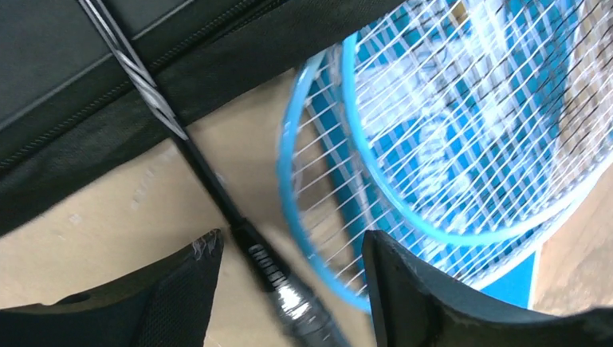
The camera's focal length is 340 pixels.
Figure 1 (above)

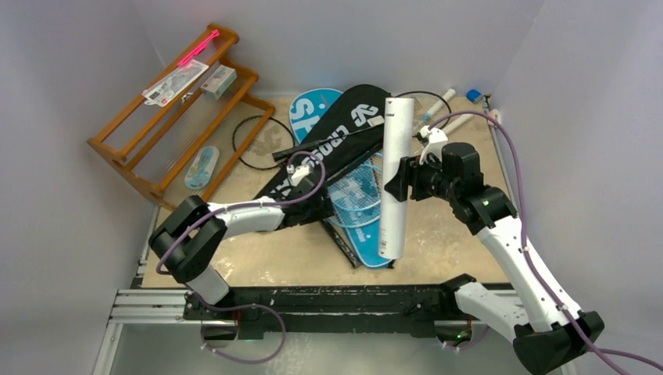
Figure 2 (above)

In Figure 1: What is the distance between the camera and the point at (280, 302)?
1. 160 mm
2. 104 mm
1.

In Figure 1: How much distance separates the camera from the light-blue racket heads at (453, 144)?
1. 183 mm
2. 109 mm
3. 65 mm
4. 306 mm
1.

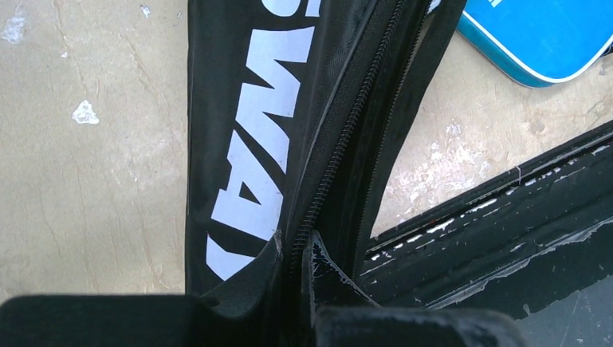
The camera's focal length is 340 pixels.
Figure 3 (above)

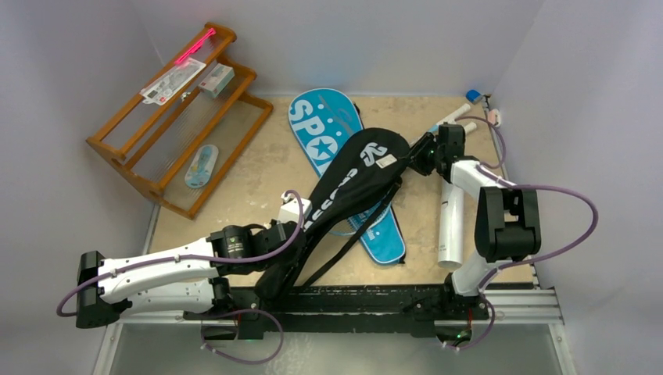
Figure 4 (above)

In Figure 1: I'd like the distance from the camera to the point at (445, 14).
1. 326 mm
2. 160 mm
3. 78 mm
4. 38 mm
2.

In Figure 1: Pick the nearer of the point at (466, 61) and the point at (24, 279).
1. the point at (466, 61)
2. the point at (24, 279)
2.

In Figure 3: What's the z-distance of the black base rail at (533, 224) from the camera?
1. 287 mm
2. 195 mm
1.

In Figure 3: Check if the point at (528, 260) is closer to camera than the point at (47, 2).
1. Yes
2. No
2.

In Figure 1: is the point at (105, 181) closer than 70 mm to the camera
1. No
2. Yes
1.

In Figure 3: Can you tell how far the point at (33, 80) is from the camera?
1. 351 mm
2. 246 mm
2.

